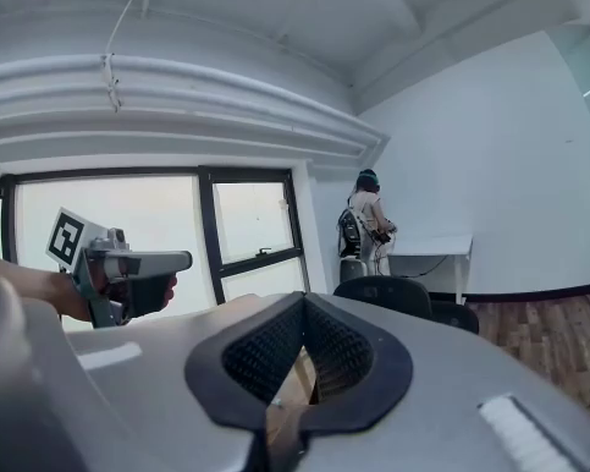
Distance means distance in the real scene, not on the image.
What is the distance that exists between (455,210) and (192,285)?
98.32 inches

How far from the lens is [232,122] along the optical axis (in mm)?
1195

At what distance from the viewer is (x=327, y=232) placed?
180.6cm

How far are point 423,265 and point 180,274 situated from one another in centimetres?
218.7

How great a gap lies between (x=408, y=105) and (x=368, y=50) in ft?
3.349

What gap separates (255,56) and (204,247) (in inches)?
72.62

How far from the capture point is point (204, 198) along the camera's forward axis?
1404mm

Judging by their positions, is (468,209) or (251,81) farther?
(468,209)

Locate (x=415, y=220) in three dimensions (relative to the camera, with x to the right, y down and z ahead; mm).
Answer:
(1344, -134, 1811)

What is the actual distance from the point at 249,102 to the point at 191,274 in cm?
138.6

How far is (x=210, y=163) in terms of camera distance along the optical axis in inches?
52.97

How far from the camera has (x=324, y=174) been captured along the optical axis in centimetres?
185.4

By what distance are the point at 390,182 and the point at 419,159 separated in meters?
0.441

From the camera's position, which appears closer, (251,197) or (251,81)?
(251,81)

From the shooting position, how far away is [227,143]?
126.0 centimetres

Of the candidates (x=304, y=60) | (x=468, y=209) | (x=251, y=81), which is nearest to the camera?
(x=251, y=81)

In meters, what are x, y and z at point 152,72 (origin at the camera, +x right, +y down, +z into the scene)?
(-0.702, -0.731, 0.536)

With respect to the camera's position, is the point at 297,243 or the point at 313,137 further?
the point at 297,243

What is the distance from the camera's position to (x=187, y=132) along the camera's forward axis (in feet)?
3.556

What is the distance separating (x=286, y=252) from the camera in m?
1.879

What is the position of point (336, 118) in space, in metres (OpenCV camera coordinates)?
(0.339, -0.960, 1.288)

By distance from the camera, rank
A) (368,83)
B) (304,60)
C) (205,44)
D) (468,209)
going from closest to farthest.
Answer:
(205,44) → (468,209) → (304,60) → (368,83)

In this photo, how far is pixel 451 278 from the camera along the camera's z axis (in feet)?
4.897
